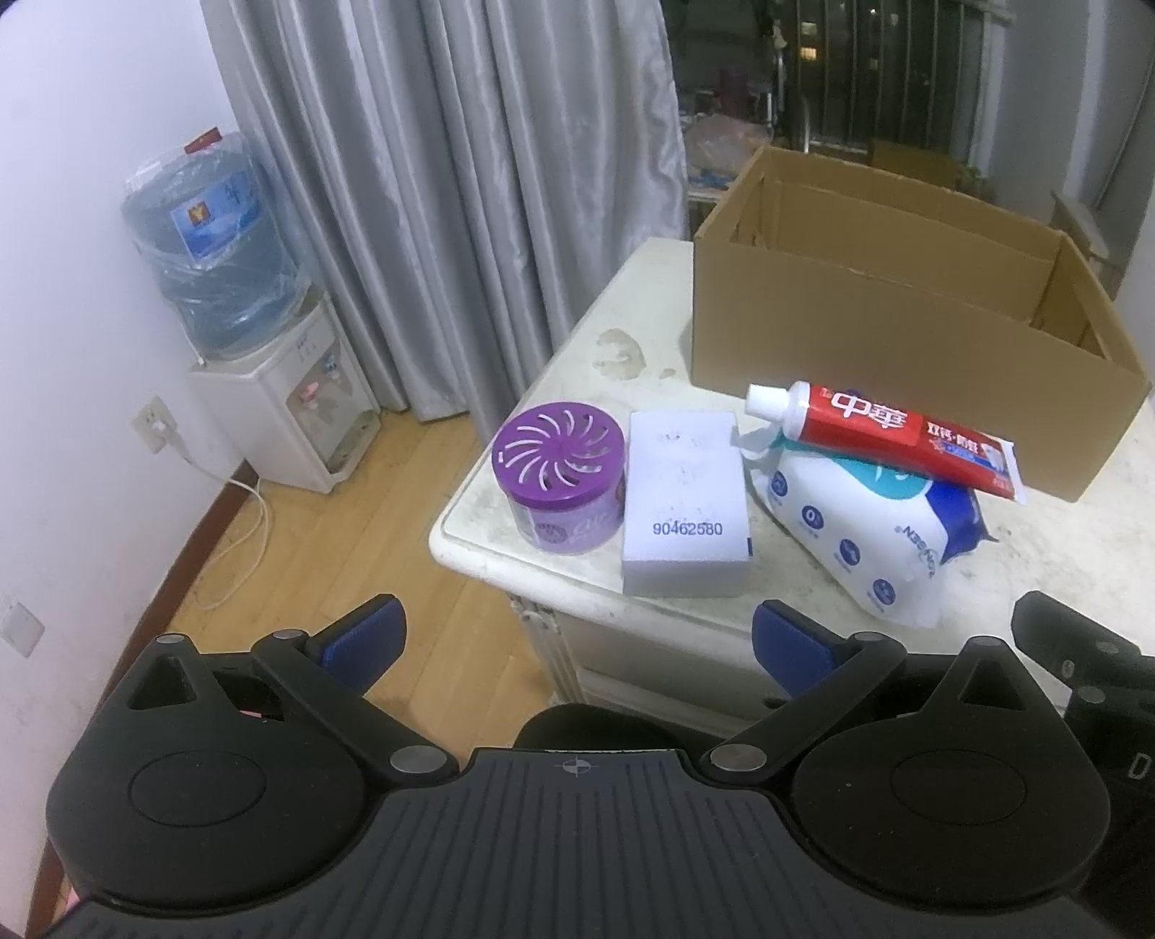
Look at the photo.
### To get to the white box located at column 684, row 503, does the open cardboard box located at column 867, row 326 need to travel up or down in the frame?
down

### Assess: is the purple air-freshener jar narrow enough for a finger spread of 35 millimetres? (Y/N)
N

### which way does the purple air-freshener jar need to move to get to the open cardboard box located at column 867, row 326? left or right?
right

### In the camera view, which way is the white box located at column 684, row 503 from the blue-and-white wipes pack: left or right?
left

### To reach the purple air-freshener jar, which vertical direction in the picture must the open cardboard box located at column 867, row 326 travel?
down

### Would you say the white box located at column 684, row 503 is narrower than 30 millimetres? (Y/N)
N

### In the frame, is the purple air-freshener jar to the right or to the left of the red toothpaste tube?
left

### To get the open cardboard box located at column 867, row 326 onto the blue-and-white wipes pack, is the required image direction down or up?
down

